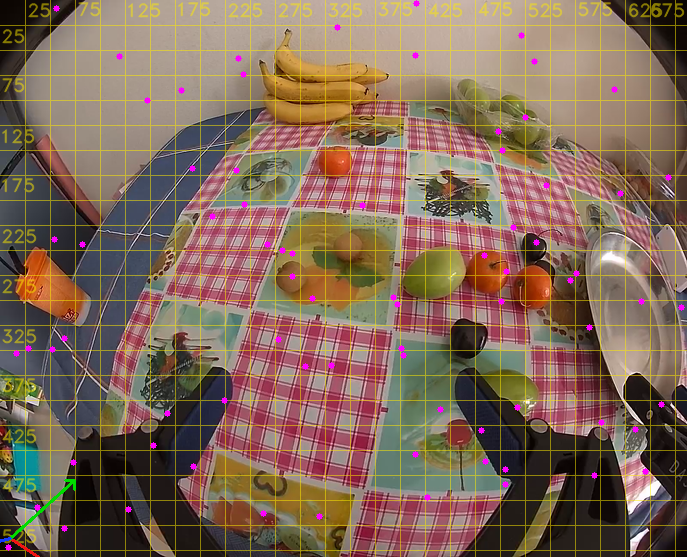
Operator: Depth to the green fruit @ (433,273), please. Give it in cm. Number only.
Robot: 18.6
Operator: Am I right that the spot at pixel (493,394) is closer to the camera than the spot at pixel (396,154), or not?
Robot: Yes
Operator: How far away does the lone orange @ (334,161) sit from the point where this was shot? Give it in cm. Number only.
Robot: 26.9
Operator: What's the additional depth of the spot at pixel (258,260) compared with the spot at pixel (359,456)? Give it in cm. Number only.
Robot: 9.1
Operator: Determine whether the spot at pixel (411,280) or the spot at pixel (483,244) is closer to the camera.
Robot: spot at pixel (411,280)
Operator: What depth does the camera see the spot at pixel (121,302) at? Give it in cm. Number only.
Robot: 25.3
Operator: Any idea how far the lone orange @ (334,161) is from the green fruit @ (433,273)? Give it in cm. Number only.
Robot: 17.5
